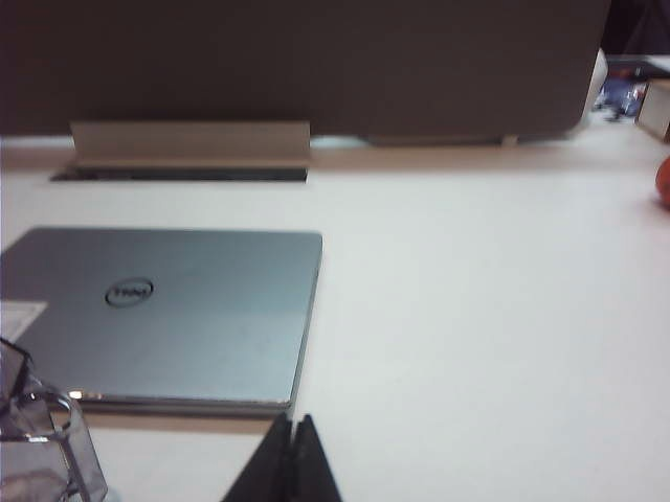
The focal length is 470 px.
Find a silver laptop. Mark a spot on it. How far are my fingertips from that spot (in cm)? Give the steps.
Where the fingertips would meet: pixel (296, 434), depth: about 9.6 cm
Silver laptop: pixel (173, 321), depth: about 39.0 cm
Ahead = object depth - fingertip depth = 39.0 - 9.6 = 29.4 cm
Right of the fingertips: about -12.8 cm
Down from the fingertips: about 2.2 cm
Straight-line distance = sqrt(ahead^2 + right^2 + down^2) = sqrt(29.4^2 + (-12.8)^2 + 2.2^2) = 32.1 cm
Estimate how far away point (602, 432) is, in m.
0.320
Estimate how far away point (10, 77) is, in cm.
72.2
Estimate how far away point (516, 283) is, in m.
0.462
